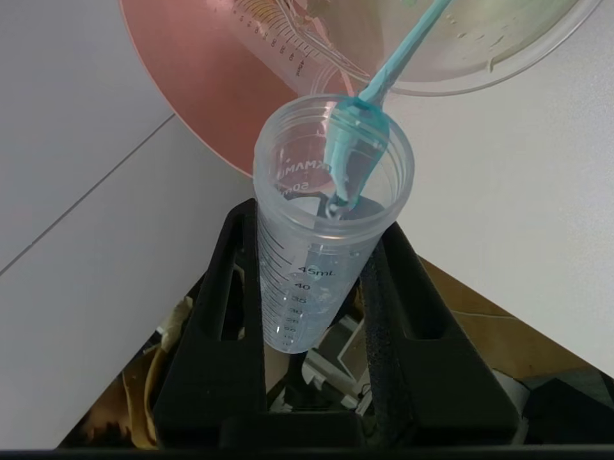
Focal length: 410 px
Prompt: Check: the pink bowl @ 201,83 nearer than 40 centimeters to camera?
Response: yes

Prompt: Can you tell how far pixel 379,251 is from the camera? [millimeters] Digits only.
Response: 106

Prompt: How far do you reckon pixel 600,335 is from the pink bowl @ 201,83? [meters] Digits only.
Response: 0.336

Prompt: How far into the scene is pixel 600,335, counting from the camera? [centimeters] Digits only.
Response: 31.8

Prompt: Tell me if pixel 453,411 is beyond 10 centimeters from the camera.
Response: no

